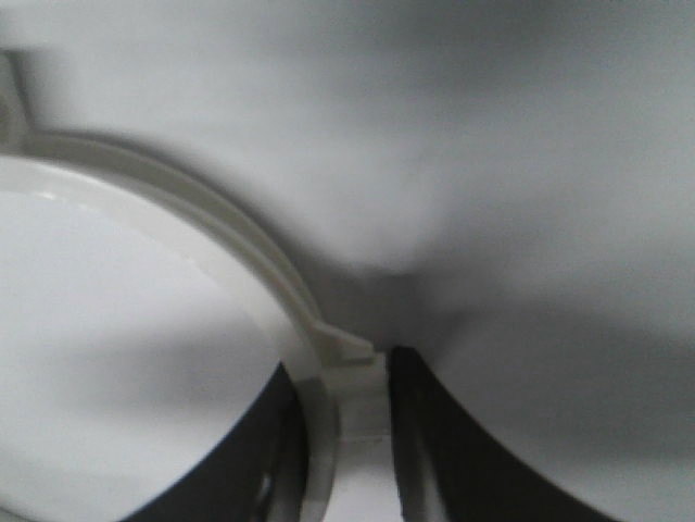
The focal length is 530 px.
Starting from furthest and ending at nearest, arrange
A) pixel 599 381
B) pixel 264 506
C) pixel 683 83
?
pixel 599 381
pixel 683 83
pixel 264 506

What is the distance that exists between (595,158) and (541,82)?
19mm

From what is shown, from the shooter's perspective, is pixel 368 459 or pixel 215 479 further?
pixel 368 459

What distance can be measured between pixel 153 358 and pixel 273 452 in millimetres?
57

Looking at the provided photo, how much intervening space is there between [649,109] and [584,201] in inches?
0.80

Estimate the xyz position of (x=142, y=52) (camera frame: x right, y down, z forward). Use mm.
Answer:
(-37, -36, 100)

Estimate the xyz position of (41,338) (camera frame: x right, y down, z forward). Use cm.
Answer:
(-6.9, 2.1, 12.3)

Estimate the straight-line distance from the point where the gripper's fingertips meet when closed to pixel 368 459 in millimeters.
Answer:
21

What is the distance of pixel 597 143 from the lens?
10.4cm

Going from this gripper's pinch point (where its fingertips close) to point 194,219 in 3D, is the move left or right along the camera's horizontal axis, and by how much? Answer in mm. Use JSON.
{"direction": "left", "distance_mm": 30}

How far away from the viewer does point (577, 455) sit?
128 millimetres

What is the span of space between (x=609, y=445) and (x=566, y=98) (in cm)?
8.1

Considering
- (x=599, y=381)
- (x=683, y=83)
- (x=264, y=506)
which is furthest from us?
(x=599, y=381)

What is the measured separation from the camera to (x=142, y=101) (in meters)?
0.103

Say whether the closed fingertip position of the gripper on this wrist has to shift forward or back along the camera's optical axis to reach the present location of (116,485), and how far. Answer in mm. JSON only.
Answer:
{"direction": "forward", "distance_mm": 21}

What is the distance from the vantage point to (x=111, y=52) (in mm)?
99

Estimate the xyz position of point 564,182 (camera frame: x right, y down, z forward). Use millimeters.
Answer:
(44, -13, 107)

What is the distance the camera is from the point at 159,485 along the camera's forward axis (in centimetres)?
13.6

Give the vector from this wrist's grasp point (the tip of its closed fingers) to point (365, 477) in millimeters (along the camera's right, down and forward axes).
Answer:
(2, 23, 13)

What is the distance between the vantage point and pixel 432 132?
0.105 m

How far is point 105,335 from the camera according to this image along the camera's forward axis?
0.122 m

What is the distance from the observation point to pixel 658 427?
12.5cm

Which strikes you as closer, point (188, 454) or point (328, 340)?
point (328, 340)

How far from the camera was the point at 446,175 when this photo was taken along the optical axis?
0.108 metres

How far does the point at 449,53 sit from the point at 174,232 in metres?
0.060

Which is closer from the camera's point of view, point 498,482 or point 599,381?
point 498,482
